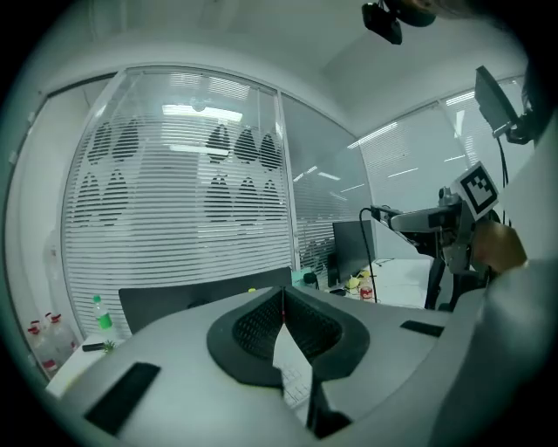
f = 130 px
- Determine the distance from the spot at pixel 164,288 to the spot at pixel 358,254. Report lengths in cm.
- 110.9 cm
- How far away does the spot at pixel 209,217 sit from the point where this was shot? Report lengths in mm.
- 574 mm
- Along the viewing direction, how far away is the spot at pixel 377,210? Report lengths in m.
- 0.194 m
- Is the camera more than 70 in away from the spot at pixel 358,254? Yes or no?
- No
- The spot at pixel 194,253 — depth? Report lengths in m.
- 0.517 m
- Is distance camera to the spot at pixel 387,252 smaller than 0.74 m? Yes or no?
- No
